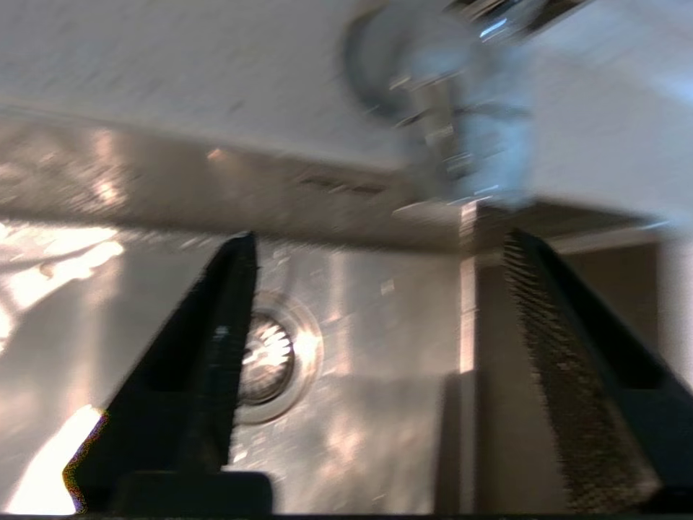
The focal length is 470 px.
**Question:** Farther one, the spot at pixel (330, 255) or the steel sink at (26, 303)?
**Answer:** the spot at pixel (330, 255)

**Question:** Which has more distance from the camera: the spot at pixel (326, 453) or the spot at pixel (3, 240)?
**Answer:** the spot at pixel (326, 453)

**Question:** Tell me the distance from the viewpoint to the round drain at (271, 353).
**Answer:** about 42.1 centimetres

**Question:** what is distance of the spot at pixel (627, 303) to the camera
**Answer:** about 35.2 centimetres

**Question:** How far back from the lens is the spot at pixel (397, 421)?
**Answer:** about 47.1 centimetres

**Question:** Find the depth of the spot at pixel (499, 367).
**Answer:** about 44.9 centimetres

**Question:** Estimate how far from the lens the spot at pixel (175, 91) is.
**Answer:** about 17.9 centimetres

